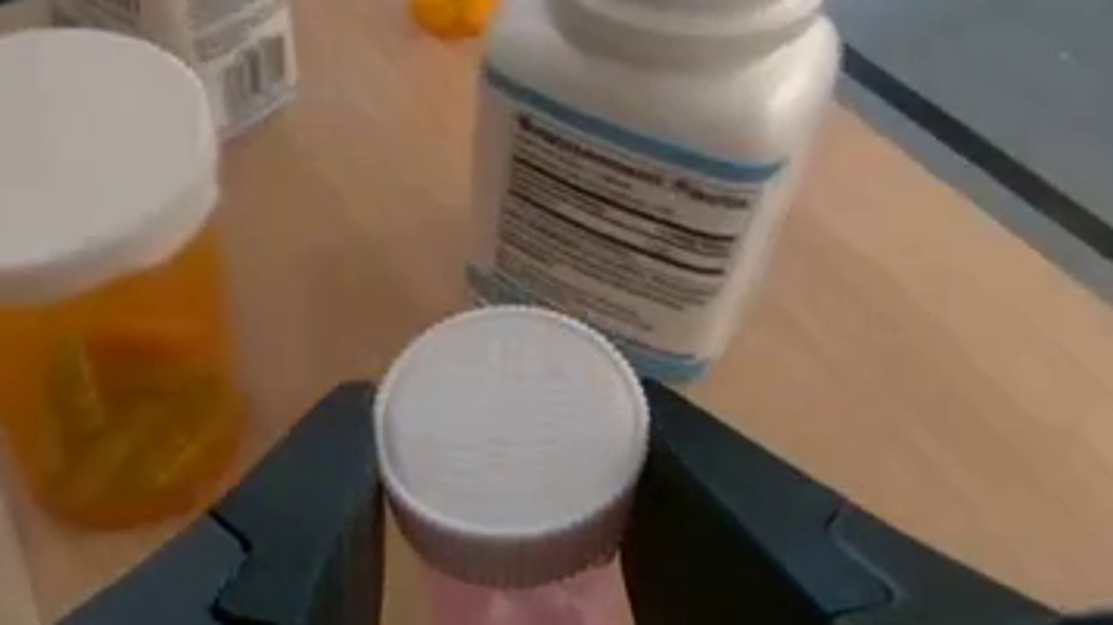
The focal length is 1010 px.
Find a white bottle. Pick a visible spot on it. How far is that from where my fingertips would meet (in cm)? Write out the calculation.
Where the fingertips would meet: at (509, 423), depth ≈ 10.9 cm
White bottle: at (660, 45), depth ≈ 13.1 cm
Ahead = object depth - fingertip depth = 13.1 - 10.9 = 2.2 cm
Right of the fingertips ≈ 2.2 cm
Down from the fingertips ≈ -4.5 cm
Distance = √(ahead² + right² + down²) = √(2.2² + 2.2² + (-4.5)²) = 5.5 cm
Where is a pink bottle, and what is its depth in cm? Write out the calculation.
Pixel: (508, 402)
Edges: (405, 534), (620, 534)
Size in pixels = 620 - 405 = 215 px
Actual size ≈ 1.9 cm
Depth = focal length × actual size / size in pixels = 1010 × 1.9 / 215 = 8.9 cm
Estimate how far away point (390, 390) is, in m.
0.093
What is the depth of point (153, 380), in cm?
13.8
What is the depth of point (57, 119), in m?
0.125
